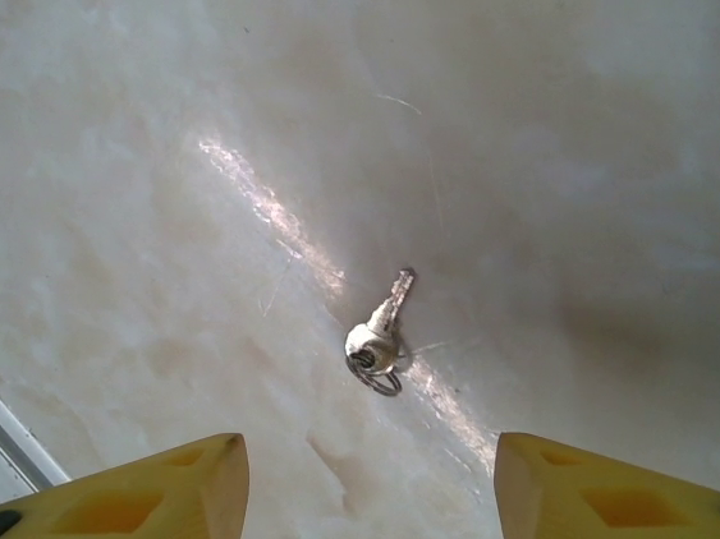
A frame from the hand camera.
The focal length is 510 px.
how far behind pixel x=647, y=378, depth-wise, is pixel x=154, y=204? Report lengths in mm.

By about 24 millimeters.

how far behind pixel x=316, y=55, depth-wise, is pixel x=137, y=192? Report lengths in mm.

By about 21 millimeters.

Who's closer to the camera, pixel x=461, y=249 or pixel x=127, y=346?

Pixel x=461, y=249 is closer.

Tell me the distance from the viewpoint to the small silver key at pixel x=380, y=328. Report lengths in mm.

I'd estimate 128 millimeters.

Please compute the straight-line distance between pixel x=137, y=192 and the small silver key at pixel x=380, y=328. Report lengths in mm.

Estimated: 76 millimeters.

